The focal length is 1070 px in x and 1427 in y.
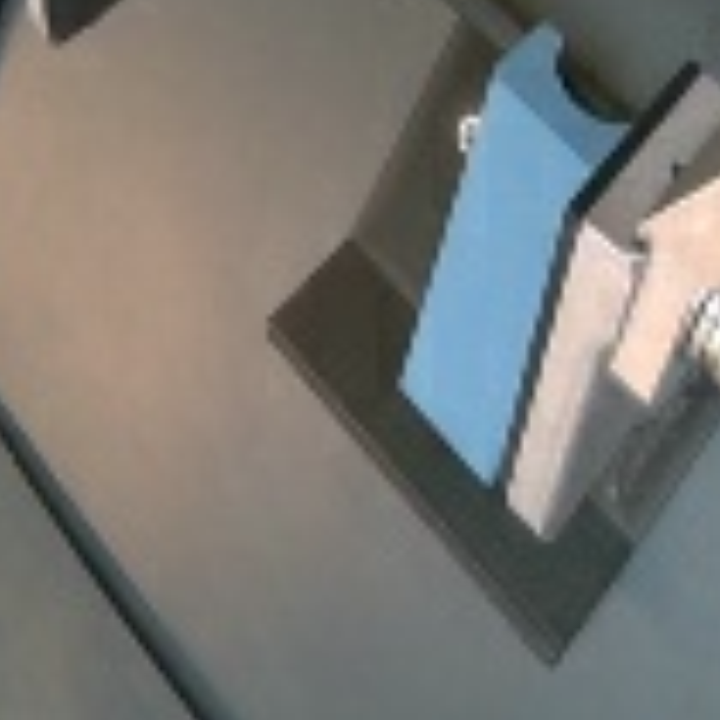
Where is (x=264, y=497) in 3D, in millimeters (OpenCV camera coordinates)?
(-36, 38, 394)

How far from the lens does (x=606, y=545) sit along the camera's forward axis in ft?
1.089

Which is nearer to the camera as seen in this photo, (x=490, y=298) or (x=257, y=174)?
(x=490, y=298)

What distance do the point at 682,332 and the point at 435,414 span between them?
0.706 feet

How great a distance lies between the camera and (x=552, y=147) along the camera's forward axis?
0.260 m

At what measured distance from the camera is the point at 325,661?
0.388 meters

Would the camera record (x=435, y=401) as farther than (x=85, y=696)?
No

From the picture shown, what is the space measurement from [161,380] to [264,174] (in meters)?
0.074

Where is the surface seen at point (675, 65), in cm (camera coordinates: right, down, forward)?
(9.2, -6.5, 32.7)

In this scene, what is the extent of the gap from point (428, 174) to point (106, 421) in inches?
6.11

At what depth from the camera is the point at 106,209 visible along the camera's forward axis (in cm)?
41.6

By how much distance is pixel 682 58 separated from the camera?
0.326 meters

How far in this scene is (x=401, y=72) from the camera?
1.189 ft

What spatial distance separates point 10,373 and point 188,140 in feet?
0.378

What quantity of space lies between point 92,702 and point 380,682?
0.112 meters

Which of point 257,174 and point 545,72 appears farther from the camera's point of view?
point 257,174

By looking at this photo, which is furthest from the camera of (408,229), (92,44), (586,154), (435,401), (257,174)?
(92,44)

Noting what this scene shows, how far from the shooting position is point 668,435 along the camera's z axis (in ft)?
1.076

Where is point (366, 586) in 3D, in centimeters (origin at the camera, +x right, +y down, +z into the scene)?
(0.2, 6.0, 37.9)

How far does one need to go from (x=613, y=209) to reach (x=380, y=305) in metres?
0.239

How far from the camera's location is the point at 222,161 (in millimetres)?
393

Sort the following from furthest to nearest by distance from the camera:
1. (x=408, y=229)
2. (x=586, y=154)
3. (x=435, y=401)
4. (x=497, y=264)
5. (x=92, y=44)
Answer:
(x=92, y=44) > (x=408, y=229) > (x=435, y=401) > (x=497, y=264) > (x=586, y=154)

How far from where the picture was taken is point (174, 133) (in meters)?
0.401
